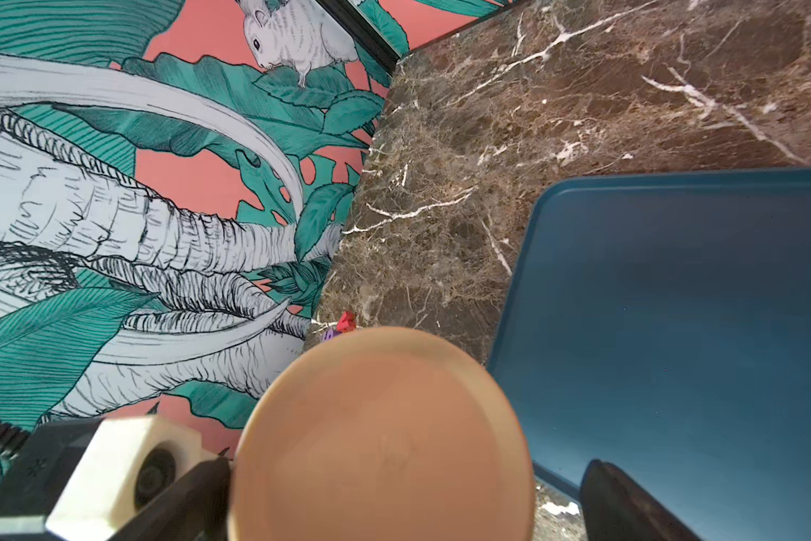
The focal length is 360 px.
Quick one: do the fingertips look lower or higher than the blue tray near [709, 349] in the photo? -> lower
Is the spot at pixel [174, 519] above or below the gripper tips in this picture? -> below
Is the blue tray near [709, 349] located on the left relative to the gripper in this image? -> no
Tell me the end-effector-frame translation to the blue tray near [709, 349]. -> 22.4 cm right; 8.2 cm down; 15.4 cm forward
